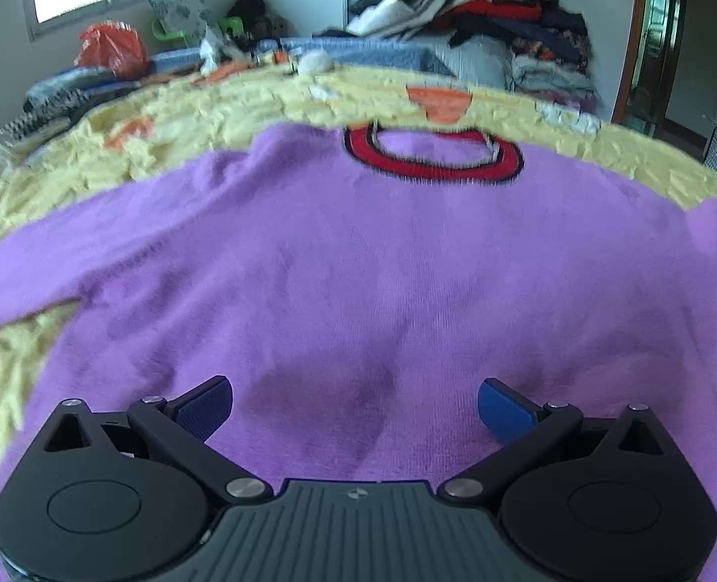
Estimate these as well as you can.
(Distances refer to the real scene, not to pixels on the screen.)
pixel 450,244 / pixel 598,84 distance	86.1 inches
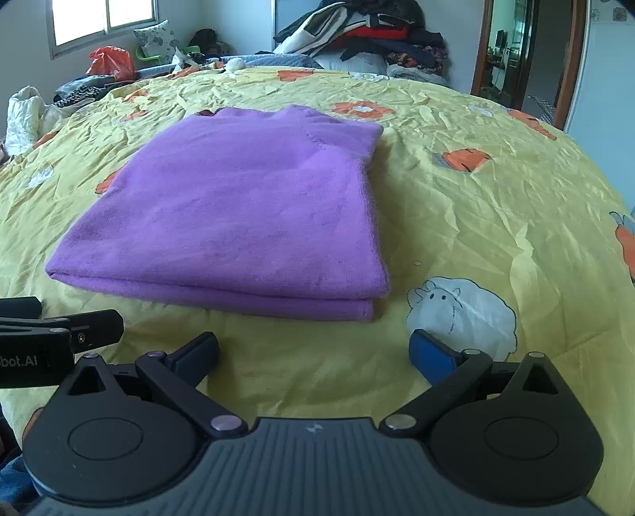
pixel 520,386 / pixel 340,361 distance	3.6 inches
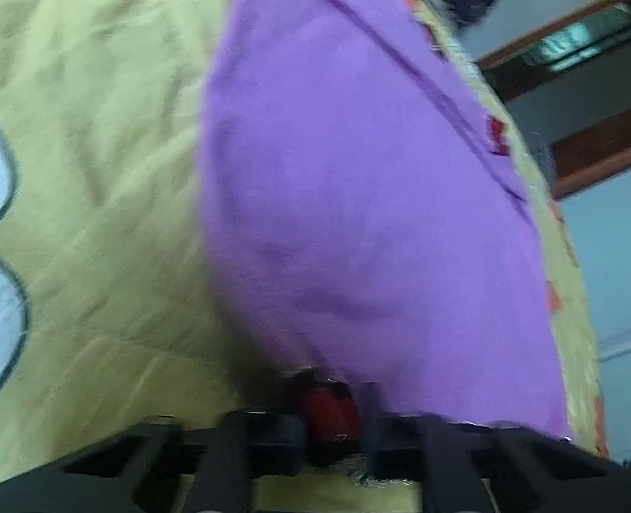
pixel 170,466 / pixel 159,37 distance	6.5 inches
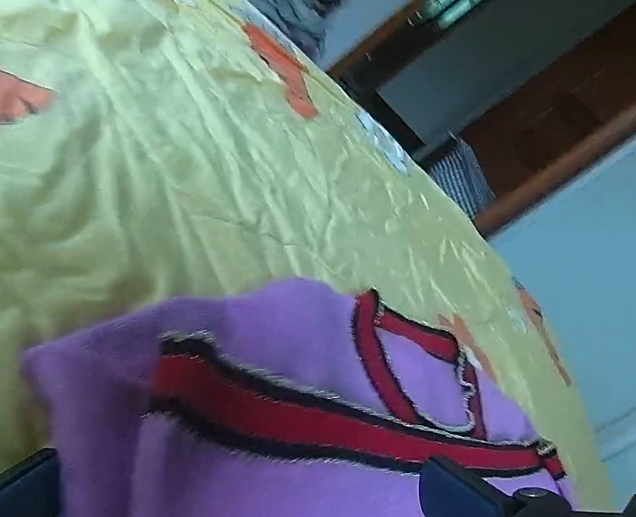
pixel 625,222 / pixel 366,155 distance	42.8 inches
